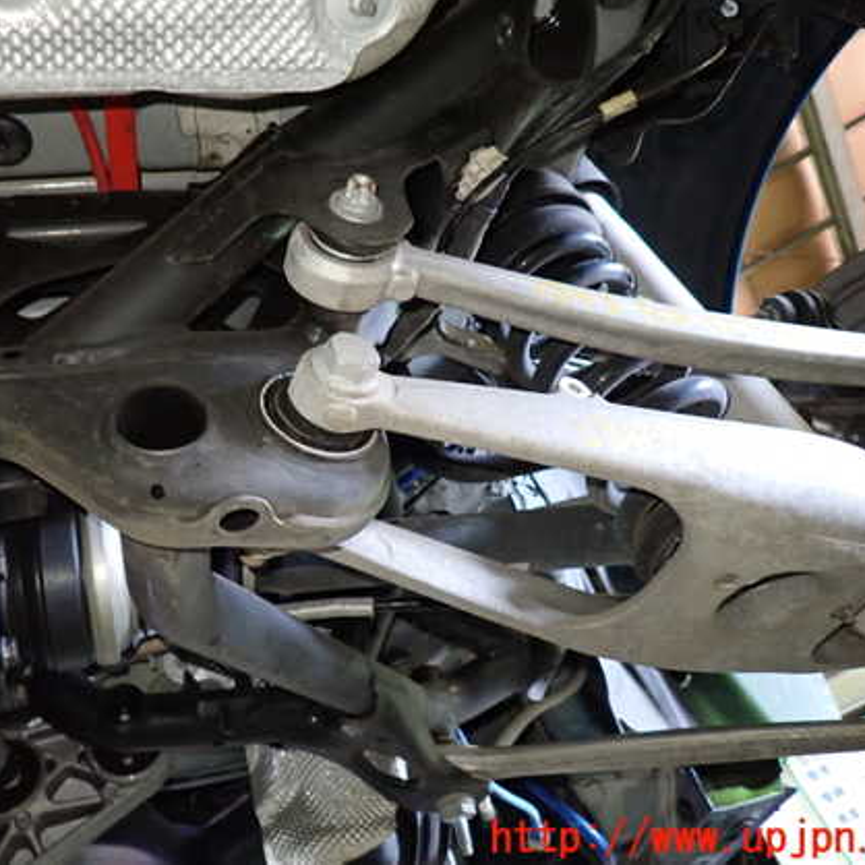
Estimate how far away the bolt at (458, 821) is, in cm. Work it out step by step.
Edge pixels: (465, 793), (460, 856)
Physical size ~ 4.1 cm
Apparent size = sqrt((465 - 460)**2 + (856 - 793)**2) = 63 px
Focal length ~ 900 px
Depth = focal length * physical size / apparent size = 900 * 4.1 / 63 = 58.6 cm
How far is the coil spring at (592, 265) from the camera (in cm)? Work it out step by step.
Edge pixels: (547, 170), (446, 476)
Physical size ~ 22.7 cm
Apparent size = sqrt((547 - 446)**2 + (476 - 170)**2) = 322 px
Depth = focal length * physical size / apparent size = 900 * 22.7 / 322 = 63.4 cm
